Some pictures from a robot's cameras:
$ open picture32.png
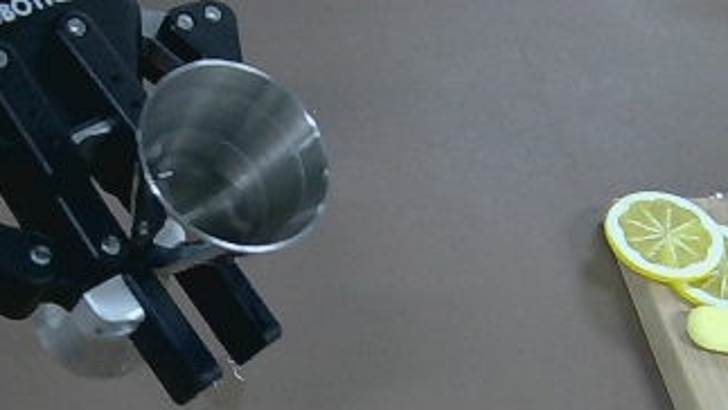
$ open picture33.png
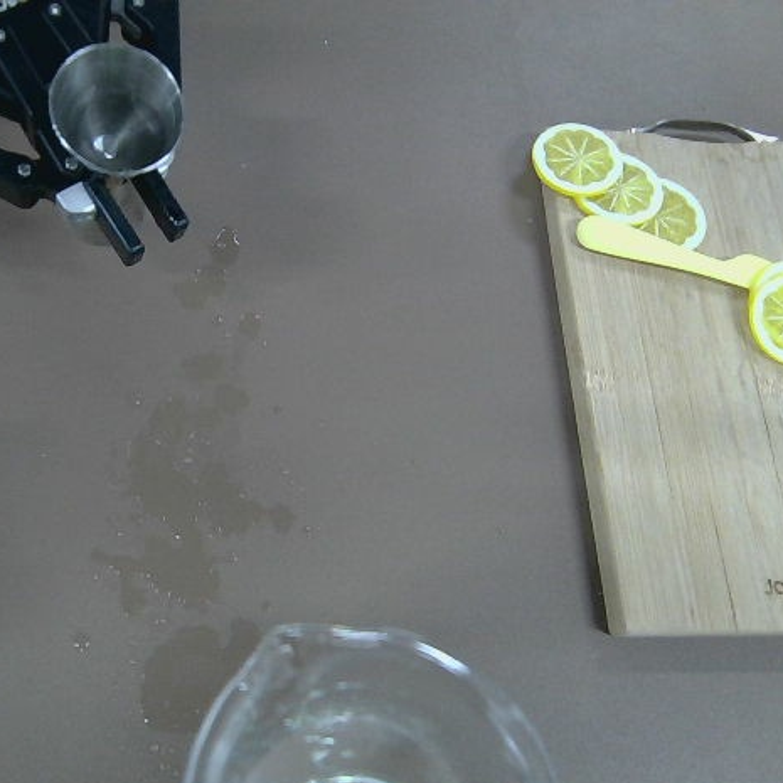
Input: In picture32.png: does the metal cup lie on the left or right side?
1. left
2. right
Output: 1
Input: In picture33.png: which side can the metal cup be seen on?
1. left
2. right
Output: 1
